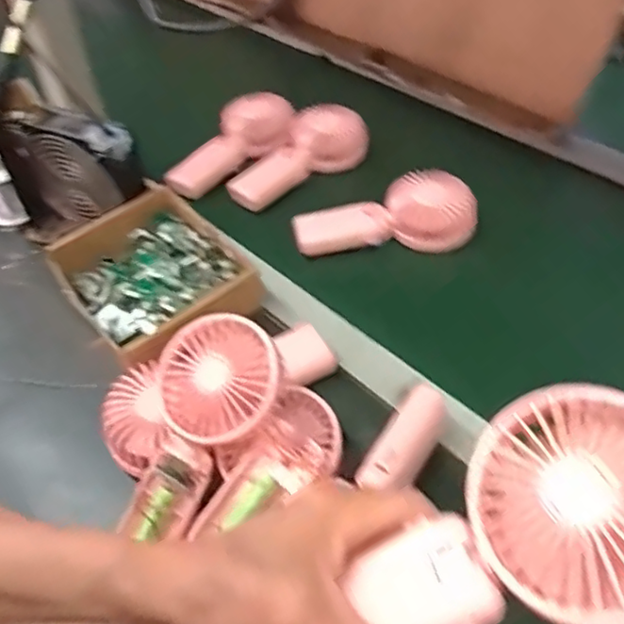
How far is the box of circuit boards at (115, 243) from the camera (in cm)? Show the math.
Endpoints: (97, 333), (235, 247)
Physical span ≈ 15.4 cm
Span in pixels = √((235 - 97)² + (333 - 247)²) = 163 px
Focal length ≈ 620 px
Depth = focal length · physical span / span in pixels = 620 · 15.4 / 163 = 58.6 cm
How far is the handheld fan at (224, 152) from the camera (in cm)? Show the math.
Endpoints: (164, 182), (288, 101)
Physical span ≈ 18.0 cm
Span in pixels = √((288 - 164)² + (182 - 101)²) = 148 px
Depth = focal length · physical span / span in pixels = 620 · 18.0 / 148 = 75.4 cm
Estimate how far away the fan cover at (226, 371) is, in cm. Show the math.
Endpoints: (221, 312), (221, 446)
Physical span ≈ 9.4 cm
Span in pixels = 446 - 312 = 134 px
Depth = focal length · physical span / span in pixels = 620 · 9.4 / 134 = 43.5 cm
